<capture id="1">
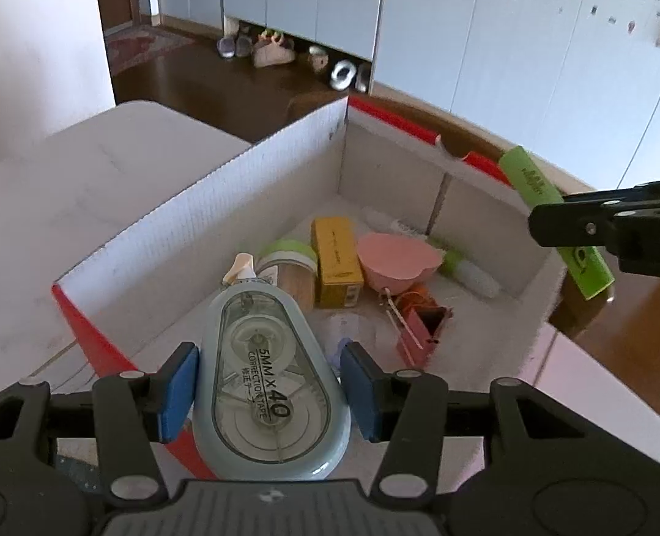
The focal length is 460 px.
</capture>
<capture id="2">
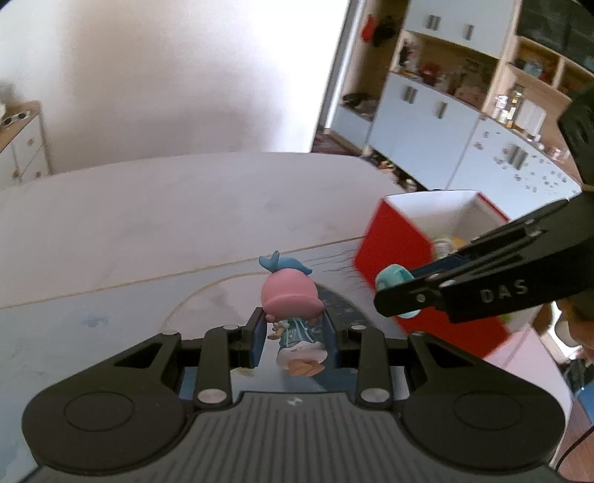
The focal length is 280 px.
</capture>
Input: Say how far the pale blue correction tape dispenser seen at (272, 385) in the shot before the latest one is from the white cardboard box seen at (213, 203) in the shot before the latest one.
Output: Estimated: 0.175 metres.
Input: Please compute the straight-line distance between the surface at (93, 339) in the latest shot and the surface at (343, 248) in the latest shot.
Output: The distance is about 0.324 metres.
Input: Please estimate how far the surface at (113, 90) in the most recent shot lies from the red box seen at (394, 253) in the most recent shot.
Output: ~1.054 metres
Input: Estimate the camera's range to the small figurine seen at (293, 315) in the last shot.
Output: Somewhere near 0.143 metres.
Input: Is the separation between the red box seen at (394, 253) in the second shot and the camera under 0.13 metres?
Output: nope
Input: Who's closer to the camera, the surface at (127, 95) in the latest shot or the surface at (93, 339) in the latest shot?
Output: The closer one is the surface at (93, 339) in the latest shot.
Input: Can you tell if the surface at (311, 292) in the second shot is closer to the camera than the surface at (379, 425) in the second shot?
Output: nope
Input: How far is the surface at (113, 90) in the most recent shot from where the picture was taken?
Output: Roughly 0.731 metres.
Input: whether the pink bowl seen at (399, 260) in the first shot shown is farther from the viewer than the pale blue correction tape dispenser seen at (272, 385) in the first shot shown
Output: yep
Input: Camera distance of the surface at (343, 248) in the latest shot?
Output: About 0.379 metres from the camera.
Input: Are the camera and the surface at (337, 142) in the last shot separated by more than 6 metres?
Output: nope
